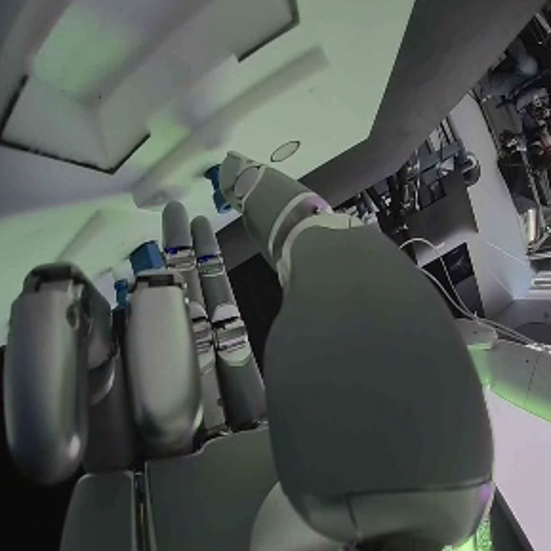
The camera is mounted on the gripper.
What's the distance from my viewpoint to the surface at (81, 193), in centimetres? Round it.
9cm
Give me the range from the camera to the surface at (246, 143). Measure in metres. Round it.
0.13m
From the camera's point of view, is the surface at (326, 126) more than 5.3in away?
Yes
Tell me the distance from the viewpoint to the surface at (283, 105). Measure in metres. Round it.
0.12m
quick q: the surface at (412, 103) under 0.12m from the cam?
No
